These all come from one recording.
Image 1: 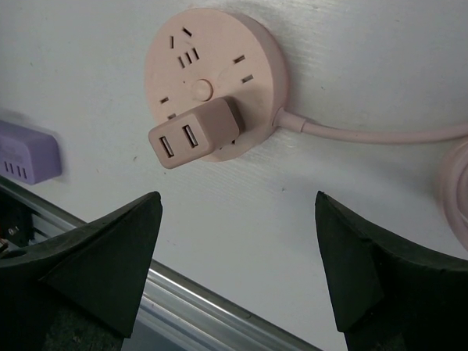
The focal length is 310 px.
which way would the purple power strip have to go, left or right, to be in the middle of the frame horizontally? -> right
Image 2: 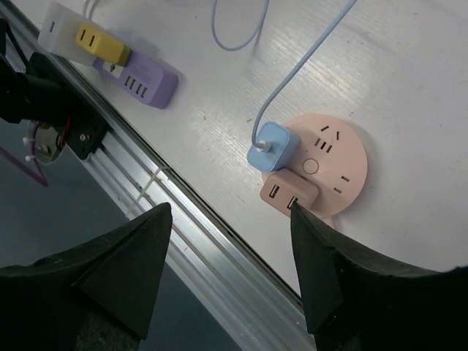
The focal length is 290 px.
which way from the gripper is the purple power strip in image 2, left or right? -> left
